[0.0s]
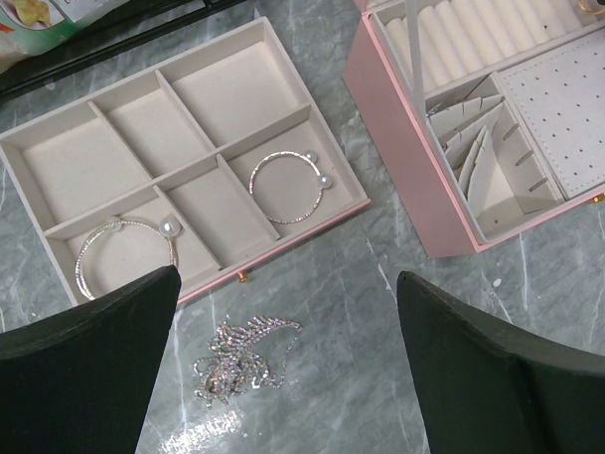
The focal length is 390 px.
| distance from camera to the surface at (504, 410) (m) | 0.069 |
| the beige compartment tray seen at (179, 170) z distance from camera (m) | 0.281 |
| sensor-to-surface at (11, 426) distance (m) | 0.066 |
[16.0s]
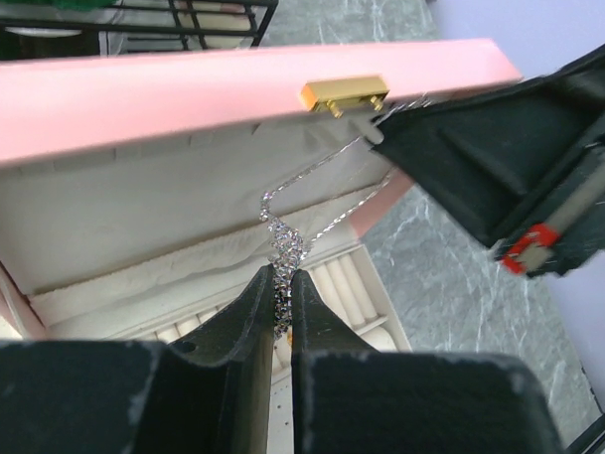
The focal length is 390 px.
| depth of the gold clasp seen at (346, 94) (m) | 0.123 |
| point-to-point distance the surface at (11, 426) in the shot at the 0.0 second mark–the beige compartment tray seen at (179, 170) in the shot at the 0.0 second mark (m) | 0.232 |
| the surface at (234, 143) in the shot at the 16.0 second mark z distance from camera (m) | 0.148 |
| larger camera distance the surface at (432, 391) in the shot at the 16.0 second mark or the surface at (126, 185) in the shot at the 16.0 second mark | surface at (126, 185) in the shot at the 16.0 second mark |
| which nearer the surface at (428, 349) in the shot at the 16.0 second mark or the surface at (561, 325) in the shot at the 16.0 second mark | surface at (428, 349) in the shot at the 16.0 second mark |
